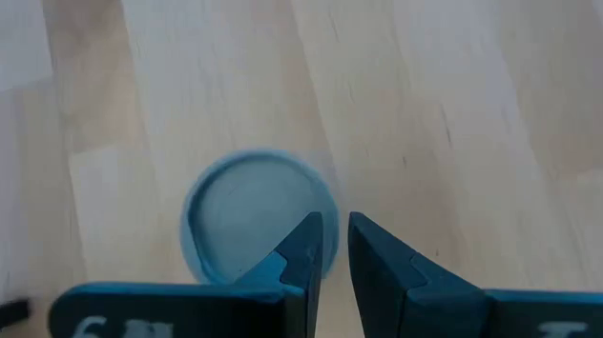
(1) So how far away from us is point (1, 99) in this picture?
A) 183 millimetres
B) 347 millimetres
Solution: A
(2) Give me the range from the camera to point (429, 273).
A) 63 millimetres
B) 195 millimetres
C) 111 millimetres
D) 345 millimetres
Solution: A
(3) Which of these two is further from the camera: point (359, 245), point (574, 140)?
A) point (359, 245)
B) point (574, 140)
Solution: B
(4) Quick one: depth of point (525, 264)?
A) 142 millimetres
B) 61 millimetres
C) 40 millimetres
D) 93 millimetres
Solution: A
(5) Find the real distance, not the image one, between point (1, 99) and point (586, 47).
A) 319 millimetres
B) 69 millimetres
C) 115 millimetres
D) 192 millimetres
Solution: A
